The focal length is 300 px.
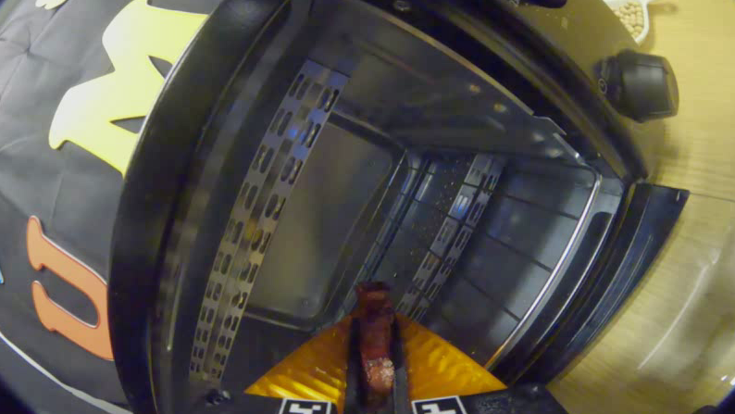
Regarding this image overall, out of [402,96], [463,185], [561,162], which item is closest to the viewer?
[561,162]

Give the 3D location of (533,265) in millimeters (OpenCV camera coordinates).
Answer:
(79, 32, 124)

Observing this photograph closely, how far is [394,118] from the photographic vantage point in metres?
0.192

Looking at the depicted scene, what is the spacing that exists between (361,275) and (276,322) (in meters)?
0.125

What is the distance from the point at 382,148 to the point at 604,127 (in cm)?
21.5

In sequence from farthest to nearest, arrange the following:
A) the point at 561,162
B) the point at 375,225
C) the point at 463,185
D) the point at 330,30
the point at 375,225, the point at 463,185, the point at 561,162, the point at 330,30

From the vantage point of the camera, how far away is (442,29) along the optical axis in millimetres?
71

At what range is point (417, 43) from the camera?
0.085m

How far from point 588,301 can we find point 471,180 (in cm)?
11.2

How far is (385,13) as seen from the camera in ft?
0.236

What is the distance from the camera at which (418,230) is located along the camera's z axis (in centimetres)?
21.1

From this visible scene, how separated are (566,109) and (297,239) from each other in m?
0.264

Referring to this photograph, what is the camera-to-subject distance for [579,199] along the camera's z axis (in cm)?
11.2

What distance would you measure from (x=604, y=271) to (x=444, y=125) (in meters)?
0.124

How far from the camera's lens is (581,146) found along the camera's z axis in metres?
0.098

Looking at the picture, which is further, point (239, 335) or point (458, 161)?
point (239, 335)

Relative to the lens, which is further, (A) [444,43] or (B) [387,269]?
(B) [387,269]

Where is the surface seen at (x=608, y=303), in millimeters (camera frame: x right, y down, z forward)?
(105, 50, 91)

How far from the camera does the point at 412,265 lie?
19.6cm

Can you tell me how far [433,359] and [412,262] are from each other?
0.358 feet

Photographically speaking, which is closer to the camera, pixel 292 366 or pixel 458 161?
pixel 292 366

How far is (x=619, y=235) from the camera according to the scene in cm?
9.6

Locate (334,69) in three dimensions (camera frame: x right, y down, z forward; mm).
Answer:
(-17, -78, 133)
